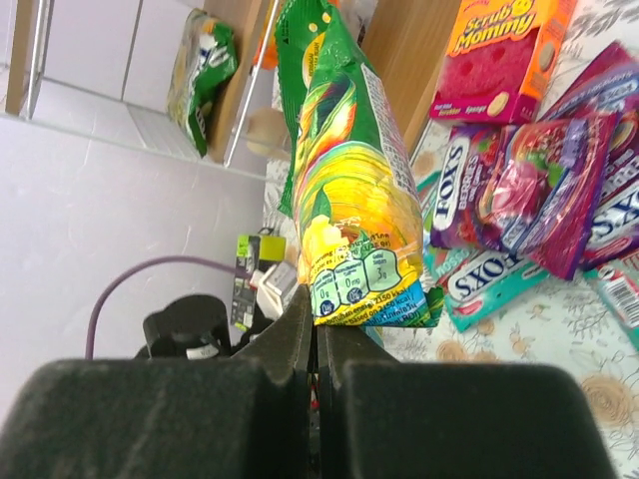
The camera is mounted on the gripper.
* **farther one between the bag near 349,200 and pixel 376,57:** Pixel 376,57
* **measured depth of pixel 267,160:** 86.9 cm
* **nearest pick (pixel 428,180, pixel 129,68):** Pixel 428,180
* **sensor-to-pixel 364,177 distance:** 11.3 cm
* **real distance pixel 129,68 to pixel 178,281:** 40.4 cm
* **pixel 178,281 vs pixel 557,324 farther:** Pixel 178,281
* **spatial distance pixel 376,57 to the bag near 349,200:** 53.6 cm
